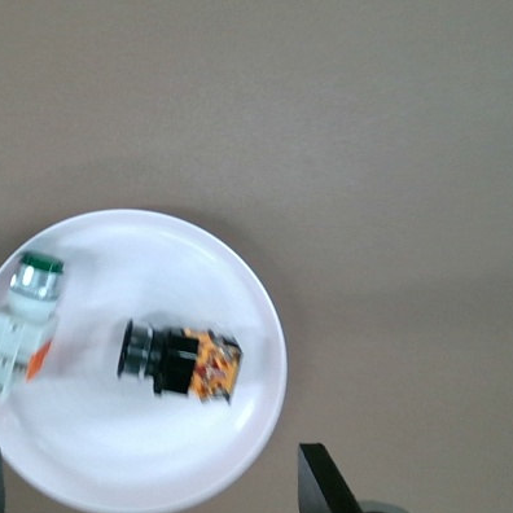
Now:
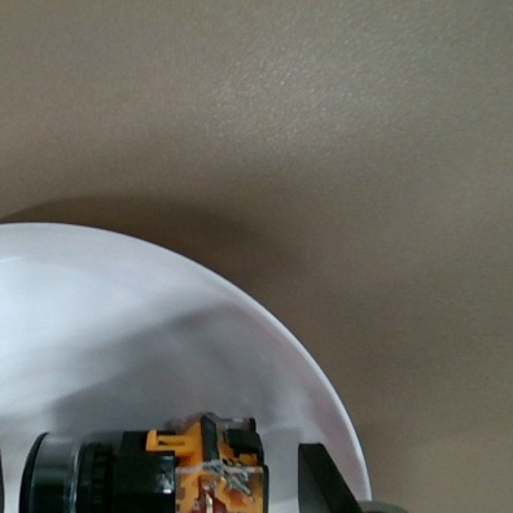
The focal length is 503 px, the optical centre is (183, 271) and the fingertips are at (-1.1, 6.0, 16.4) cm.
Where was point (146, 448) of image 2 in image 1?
[184, 336]
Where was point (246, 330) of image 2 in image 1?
[241, 287]
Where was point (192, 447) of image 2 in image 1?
[206, 338]
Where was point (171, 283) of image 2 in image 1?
[210, 256]
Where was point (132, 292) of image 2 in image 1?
[189, 257]
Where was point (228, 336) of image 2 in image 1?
[231, 288]
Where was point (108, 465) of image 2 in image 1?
[166, 340]
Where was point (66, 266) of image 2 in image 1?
[160, 237]
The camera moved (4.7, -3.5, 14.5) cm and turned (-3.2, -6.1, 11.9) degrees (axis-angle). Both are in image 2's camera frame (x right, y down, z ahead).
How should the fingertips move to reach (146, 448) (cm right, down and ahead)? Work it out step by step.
Same point in image 1: (184, 336)
Lens distortion: small
Corrected for the turn = (184, 336) rotated by (3.2, 6.1, -11.9) degrees = (248, 301)
Shift in y = 301 - 448 = -147 px
Pixels from centre = 301 - 271 = 30 px
Depth = (focal length * move down - pixels from centre * move ahead) / shift = (503 * (-3.5) - 30 * 14.5) / (-147) = (-1760.5 - 435) / (-147) = -2195.5 / (-147) = 14.9 cm
Right of the camera = (x - centre x) * depth / focal length = (146 - 183) * 14.9 / 503 = -1.1 cm
Down from the camera = (y - centre y) * depth / focal length = (448 - 271) * 14.9 / 503 = 5.2 cm
From the fingertips = (right, down, depth) - fingertips = (-1.1, 5.2, 14.9) - (-1.1, 6.0, 16.4) = (0.0, -0.8, -1.5) cm
Between the fingers? yes
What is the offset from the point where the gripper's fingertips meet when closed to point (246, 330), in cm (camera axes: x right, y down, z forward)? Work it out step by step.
Same point in image 1: (241, 287)
Lens distortion: small
Corrected for the turn = (241, 287) rotated by (3.2, 6.1, -11.9) degrees = (295, 241)
Shift in y = 241 - 330 = -89 px
Pixels from centre = 241 - 271 = -30 px
Depth = (focal length * move down - pixels from centre * move ahead) / shift = (503 * (-3.5) - (-30) * 14.5) / (-89) = (-1760.5 - (-435)) / (-89) = -1325.5 / (-89) = 14.9 cm
Right of the camera = (x - centre x) * depth / focal length = (246 - 183) * 14.9 / 503 = 1.9 cm
Down from the camera = (y - centre y) * depth / focal length = (330 - 271) * 14.9 / 503 = 1.7 cm
From the fingertips = (right, down, depth) - fingertips = (1.9, 1.7, 14.9) - (-1.1, 6.0, 16.4) = (3.0, -4.3, -1.5) cm
Between the fingers? no
